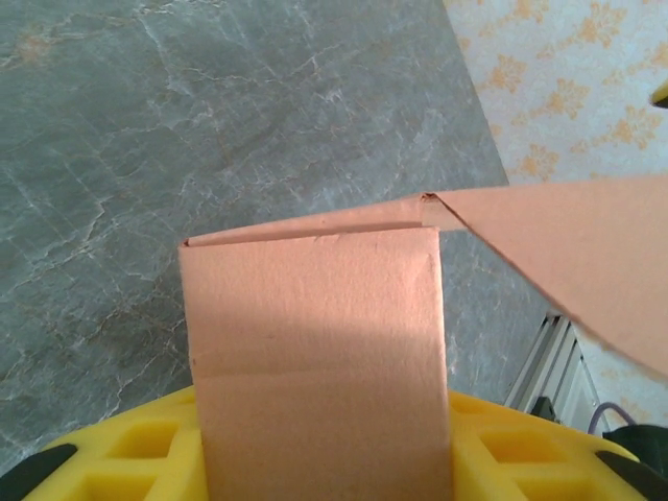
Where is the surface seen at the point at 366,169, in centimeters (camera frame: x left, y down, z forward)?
(-3.2, -6.8, 34.2)

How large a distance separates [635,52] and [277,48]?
482mm

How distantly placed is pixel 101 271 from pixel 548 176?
60.7 cm

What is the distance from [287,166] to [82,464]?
0.23 m

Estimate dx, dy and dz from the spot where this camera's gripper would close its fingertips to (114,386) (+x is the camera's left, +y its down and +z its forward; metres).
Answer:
(0.090, 0.021, 0.075)

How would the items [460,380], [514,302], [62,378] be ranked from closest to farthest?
[62,378], [460,380], [514,302]

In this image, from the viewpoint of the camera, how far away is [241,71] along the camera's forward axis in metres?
0.27

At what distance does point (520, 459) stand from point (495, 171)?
1.845ft

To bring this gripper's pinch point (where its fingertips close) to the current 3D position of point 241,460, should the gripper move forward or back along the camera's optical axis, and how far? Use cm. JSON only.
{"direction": "back", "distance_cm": 3.1}

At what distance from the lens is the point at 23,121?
0.551 ft

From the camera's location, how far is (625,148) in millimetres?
536

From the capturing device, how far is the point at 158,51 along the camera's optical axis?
0.22m

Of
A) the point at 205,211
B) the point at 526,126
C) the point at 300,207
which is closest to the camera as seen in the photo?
the point at 205,211

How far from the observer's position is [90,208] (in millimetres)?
179

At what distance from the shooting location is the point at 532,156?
23.79 inches

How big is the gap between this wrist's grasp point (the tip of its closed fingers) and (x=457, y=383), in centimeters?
30.2

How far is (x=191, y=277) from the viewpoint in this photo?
0.06m

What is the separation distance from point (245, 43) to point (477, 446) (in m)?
0.28

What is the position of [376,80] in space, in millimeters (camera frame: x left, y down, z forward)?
(-45, -162, 389)

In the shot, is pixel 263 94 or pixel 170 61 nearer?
pixel 170 61

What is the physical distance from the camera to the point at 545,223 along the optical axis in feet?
0.20

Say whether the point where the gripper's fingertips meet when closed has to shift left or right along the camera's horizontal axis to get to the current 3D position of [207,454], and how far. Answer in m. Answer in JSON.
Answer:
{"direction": "left", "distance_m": 0.020}

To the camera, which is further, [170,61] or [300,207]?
[300,207]

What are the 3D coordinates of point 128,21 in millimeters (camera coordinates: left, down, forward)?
(105, -121, 214)

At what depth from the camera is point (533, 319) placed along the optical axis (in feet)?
1.77

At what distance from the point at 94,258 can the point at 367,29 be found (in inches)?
13.64

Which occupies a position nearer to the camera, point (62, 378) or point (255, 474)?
point (255, 474)
